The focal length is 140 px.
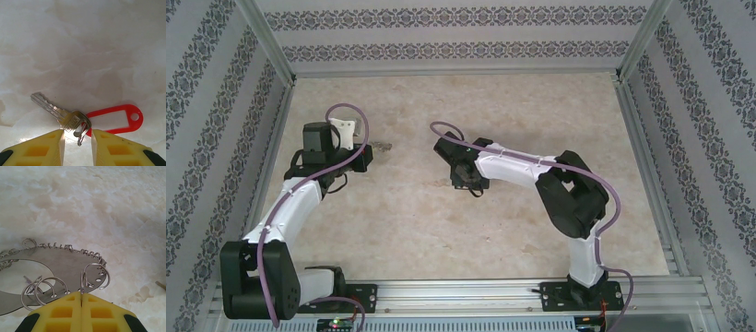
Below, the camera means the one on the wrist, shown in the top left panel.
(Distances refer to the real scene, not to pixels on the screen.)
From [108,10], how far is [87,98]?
6.8 cm

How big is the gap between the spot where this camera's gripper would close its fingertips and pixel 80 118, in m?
0.018

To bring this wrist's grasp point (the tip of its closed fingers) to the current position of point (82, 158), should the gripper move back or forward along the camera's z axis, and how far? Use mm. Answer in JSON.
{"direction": "forward", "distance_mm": 24}

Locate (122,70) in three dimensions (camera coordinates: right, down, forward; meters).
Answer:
(0.031, -0.010, 0.107)

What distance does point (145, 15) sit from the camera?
101 mm

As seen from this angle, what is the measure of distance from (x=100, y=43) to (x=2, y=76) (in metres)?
0.082

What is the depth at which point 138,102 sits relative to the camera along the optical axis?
111 mm

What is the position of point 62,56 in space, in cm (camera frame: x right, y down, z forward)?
(-1.6, -2.0, 10.4)

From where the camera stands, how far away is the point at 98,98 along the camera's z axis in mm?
110

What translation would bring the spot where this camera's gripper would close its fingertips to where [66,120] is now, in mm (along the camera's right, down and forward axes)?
(-10, -5, 17)

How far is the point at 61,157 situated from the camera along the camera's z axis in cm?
8.0

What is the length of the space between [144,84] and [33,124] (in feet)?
0.315

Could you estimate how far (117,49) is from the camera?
105 mm

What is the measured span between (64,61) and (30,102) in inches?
1.73

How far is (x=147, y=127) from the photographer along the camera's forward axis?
0.114 metres

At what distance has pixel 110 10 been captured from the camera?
100 millimetres

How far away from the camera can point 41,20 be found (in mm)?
100

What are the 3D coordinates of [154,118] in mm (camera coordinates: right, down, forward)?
(58, 29, 113)

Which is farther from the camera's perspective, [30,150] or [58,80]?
[58,80]

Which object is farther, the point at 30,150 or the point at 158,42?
the point at 158,42

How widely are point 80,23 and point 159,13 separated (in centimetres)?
5.8

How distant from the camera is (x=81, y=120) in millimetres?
109

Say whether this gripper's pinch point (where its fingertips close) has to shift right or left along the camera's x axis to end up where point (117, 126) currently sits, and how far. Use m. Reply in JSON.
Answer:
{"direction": "right", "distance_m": 0.032}

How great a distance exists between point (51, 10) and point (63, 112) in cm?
7.8

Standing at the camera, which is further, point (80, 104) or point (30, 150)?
point (80, 104)
